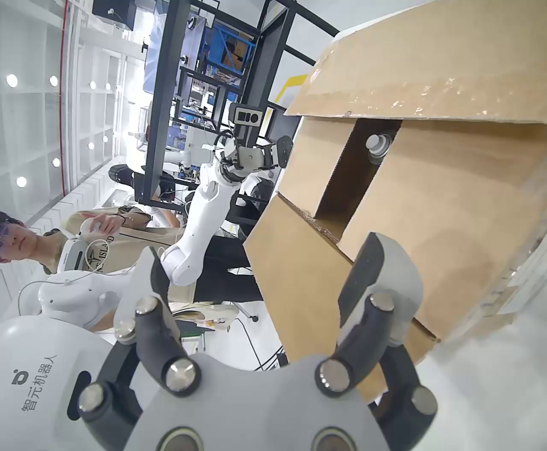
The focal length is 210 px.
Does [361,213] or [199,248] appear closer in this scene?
[361,213]

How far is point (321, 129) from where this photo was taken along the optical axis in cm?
28.0

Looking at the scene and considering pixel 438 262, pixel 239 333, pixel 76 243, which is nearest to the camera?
pixel 438 262

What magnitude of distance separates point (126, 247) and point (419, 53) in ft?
3.329

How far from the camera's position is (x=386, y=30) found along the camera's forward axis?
18.9cm

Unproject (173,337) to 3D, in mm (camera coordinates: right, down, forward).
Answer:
(-32, 37, 71)

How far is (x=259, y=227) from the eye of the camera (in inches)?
13.82

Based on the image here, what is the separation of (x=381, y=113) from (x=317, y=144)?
118 millimetres

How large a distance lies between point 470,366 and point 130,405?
338mm

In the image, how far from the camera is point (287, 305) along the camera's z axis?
0.245 m

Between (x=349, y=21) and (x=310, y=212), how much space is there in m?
1.936

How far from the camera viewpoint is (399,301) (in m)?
0.075

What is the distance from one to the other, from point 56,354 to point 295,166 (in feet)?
1.483

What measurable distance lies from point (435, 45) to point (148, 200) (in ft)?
2.858

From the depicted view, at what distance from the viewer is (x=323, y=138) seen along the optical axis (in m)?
0.273

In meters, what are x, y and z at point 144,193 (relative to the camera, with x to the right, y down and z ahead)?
(-0.457, -0.133, 0.768)

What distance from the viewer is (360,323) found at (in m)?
0.068

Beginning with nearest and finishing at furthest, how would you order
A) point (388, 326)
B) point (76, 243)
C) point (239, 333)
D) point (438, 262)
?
point (388, 326)
point (438, 262)
point (76, 243)
point (239, 333)

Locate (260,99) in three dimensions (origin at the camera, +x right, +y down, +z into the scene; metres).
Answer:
(-0.018, -0.457, 0.710)

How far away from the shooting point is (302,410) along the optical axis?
51 millimetres

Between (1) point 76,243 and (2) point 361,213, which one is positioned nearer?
(2) point 361,213

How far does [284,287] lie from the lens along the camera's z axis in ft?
0.845

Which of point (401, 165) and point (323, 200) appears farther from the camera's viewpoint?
point (323, 200)
